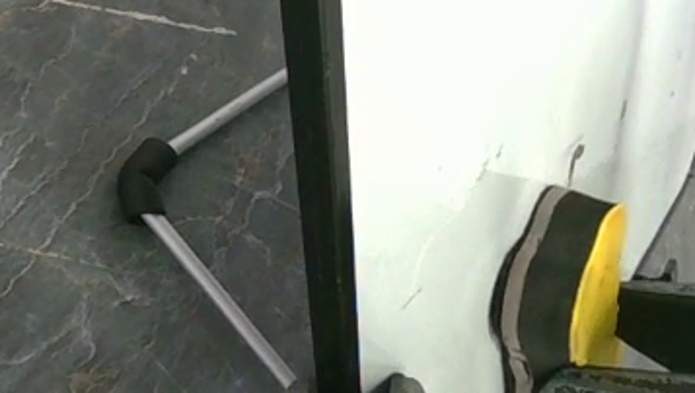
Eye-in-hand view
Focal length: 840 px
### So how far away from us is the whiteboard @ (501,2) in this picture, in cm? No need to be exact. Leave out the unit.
14

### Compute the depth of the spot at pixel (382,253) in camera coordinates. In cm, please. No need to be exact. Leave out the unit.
12

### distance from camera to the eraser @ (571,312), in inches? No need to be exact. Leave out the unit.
7

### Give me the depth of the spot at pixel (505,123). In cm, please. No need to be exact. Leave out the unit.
16

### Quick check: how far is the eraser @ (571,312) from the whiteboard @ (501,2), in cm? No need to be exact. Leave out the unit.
7

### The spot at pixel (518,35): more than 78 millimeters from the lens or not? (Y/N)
Y

